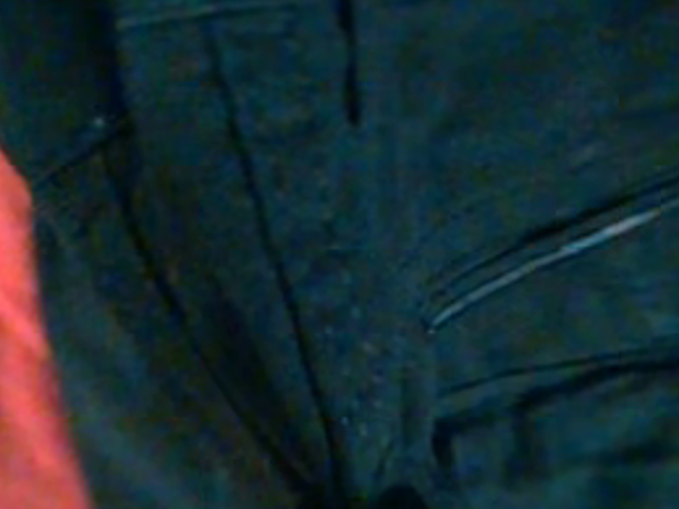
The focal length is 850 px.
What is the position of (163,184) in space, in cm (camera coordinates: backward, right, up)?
(-20.2, -4.1, 1.7)

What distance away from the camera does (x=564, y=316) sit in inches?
9.75

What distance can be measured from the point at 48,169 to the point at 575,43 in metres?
0.16

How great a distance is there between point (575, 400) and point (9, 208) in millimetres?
159

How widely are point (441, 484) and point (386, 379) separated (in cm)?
3.2

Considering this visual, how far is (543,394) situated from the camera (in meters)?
0.24

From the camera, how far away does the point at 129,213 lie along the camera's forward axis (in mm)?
196

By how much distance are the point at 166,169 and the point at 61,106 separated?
0.03 metres

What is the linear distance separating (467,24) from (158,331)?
0.13 m

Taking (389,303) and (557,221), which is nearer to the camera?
(389,303)

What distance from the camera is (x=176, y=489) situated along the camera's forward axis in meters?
0.19

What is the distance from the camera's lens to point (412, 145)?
0.24 m

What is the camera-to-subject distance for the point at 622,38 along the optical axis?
0.27 metres

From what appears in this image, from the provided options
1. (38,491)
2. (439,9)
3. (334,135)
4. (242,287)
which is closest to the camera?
(38,491)

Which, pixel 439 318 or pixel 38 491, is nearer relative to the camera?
pixel 38 491

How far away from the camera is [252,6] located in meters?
0.22

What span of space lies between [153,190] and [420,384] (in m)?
0.09

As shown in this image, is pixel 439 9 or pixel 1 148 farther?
pixel 439 9

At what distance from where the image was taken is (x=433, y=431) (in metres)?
0.22

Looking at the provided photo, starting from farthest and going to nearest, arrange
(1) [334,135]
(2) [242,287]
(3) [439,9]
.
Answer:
(3) [439,9] > (1) [334,135] > (2) [242,287]

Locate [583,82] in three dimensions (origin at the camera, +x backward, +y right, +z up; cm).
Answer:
(-26.2, 7.6, 5.4)

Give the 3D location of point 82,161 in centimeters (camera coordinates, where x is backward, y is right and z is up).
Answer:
(-19.4, -5.8, 2.1)

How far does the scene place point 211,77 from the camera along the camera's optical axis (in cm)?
21.3
